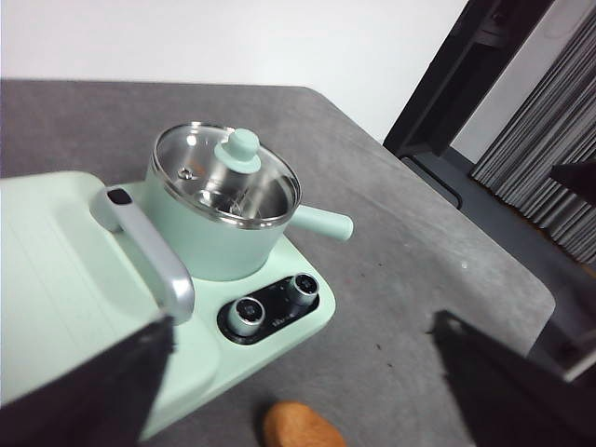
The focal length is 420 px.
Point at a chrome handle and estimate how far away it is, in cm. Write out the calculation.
Pixel: (113, 209)
Opposite edges: (101, 190), (191, 312)
Apparent size = sqrt((191 - 101)**2 + (312 - 190)**2) = 152 px
Physical size ~ 13.5 cm
Distance from the camera = focal length * physical size / apparent size = 420 * 13.5 / 152 = 37.3 cm
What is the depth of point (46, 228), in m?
0.356
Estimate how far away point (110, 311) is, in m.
0.327
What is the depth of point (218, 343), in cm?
38.6
